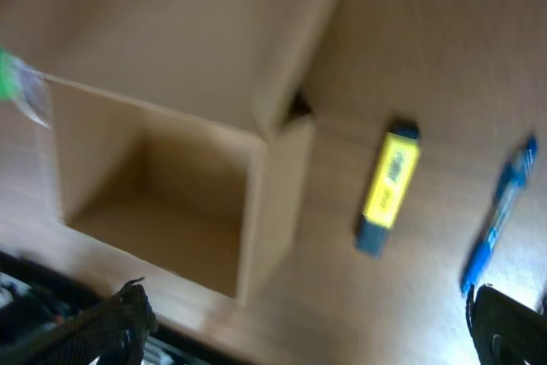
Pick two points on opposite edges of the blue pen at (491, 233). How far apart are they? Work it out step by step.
Actual span ≈ 13.7 cm
Endpoints: (469, 288), (530, 137)
Apparent span = sqrt((530 - 469)^2 + (288 - 137)^2) = 163 px
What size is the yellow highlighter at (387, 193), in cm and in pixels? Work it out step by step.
Actual span ≈ 12.0 cm
Endpoints: (369, 253), (409, 122)
Apparent span = sqrt((409 - 369)^2 + (253 - 122)^2) = 137 px
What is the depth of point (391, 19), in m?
0.24
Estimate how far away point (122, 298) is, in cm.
8.2
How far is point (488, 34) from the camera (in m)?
0.23
